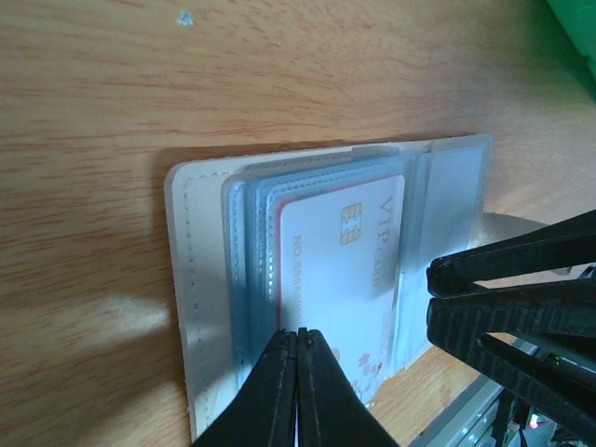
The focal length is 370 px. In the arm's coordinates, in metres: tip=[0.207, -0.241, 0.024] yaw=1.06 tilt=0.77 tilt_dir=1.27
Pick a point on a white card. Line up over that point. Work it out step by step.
White card: pixel (340, 270)
Spot straight below the gripper: (287, 343)
Error right in the image ≈ 0.020 m
Error up in the image ≈ 0.016 m
Image right, in the arm's axes = (cos(yaw), sin(yaw)) = (cos(1.06), sin(1.06)) = (0.489, 0.872)
Image up, in the arm's axes = (-sin(yaw), cos(yaw)) = (-0.872, 0.489)
Move = error right · image right + error up · image up = 0.020 · (0.489, 0.872) + 0.016 · (-0.872, 0.489) = (-0.004, 0.025) m
New position = tip + move = (0.207, -0.241) + (-0.004, 0.025) = (0.203, -0.216) m
Distance to move = √((-0.004)² + 0.025²) = 0.025 m
Already lined up (within 0.02 m)? 0.025 ≥ 0.02, so no
